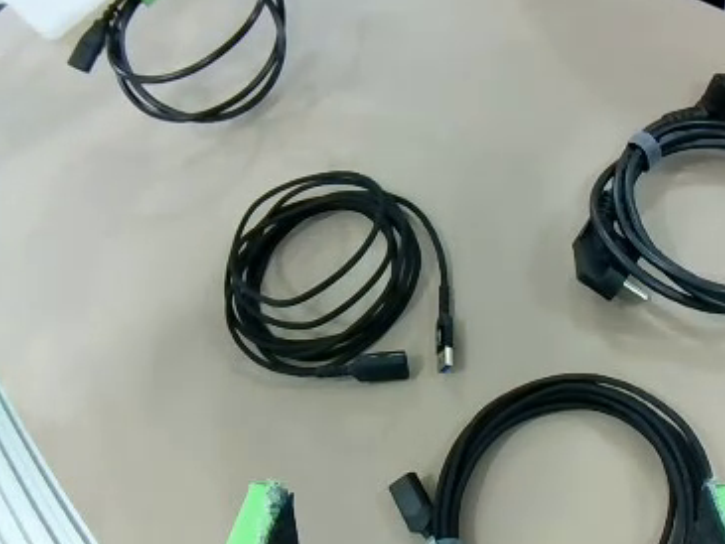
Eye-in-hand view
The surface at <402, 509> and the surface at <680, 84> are three hundred fifty millimetres apart.
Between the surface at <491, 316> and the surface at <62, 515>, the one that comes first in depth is the surface at <491, 316>.
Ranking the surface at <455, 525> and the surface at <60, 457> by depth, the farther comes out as the surface at <60, 457>.
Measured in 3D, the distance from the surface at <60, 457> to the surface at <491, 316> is three hundred twenty-nine millimetres.
